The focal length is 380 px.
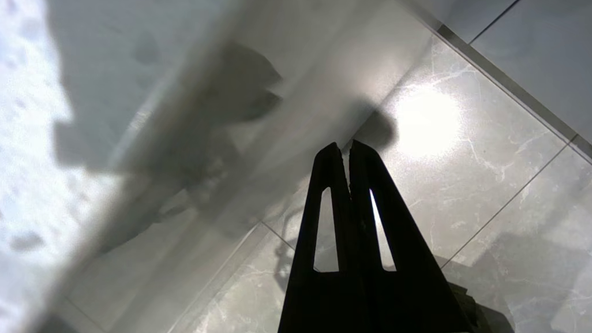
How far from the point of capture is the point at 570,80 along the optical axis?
0.492 metres

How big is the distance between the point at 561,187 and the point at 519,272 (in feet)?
0.711

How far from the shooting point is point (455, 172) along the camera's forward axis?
2.772ft

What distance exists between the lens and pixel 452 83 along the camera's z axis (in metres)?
0.825

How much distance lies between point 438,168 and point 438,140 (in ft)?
0.213

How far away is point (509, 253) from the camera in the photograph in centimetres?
83.7

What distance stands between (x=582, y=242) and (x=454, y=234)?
0.906 feet

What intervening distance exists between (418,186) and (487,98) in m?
0.250

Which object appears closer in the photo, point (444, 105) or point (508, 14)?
point (508, 14)

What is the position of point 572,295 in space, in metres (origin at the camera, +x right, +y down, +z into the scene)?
(0.638, 0.297, 0.806)

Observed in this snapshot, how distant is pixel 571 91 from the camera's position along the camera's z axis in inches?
20.54

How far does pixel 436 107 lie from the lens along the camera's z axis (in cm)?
84.0

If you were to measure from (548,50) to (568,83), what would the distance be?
8.1 cm

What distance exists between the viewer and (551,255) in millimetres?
811

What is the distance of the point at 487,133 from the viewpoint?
2.682 ft

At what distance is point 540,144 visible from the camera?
791 millimetres

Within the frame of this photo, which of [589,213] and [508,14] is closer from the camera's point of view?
[508,14]

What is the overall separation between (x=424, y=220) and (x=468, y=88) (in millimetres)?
320

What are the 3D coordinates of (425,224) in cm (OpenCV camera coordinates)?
(31.2, 14.1, 87.7)

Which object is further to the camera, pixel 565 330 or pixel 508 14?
pixel 565 330

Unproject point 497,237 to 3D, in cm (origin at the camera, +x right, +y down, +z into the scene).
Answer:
(47.2, 16.7, 84.0)
